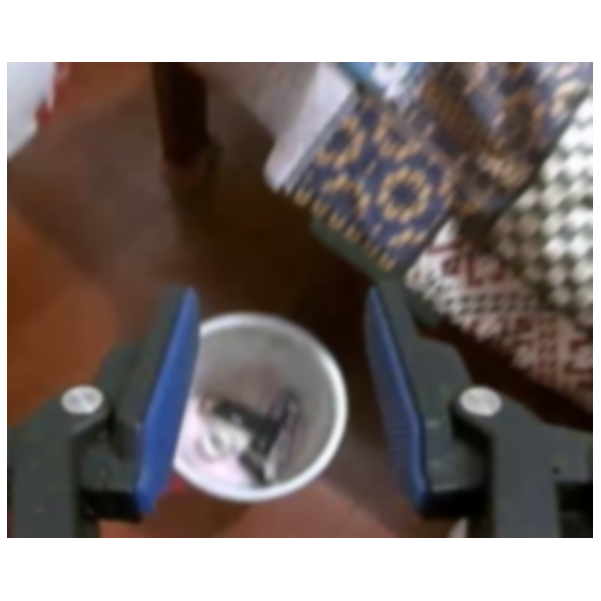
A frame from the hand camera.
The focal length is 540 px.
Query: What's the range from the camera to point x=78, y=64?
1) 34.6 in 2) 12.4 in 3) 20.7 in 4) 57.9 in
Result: 1
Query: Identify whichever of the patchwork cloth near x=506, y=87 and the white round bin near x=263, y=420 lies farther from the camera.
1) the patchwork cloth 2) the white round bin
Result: 2
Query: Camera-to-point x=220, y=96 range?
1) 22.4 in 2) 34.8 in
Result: 2
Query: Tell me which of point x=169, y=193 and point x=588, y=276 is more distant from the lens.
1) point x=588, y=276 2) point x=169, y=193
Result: 2
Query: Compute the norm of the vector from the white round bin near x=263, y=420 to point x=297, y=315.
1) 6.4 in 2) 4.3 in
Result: 1
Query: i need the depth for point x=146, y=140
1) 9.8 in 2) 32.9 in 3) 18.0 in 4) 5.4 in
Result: 2
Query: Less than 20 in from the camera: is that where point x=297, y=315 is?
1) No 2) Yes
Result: 1
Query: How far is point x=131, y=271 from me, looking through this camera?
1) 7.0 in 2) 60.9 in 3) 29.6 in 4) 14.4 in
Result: 3
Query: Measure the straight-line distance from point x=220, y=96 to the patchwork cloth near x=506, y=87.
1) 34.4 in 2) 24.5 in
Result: 2
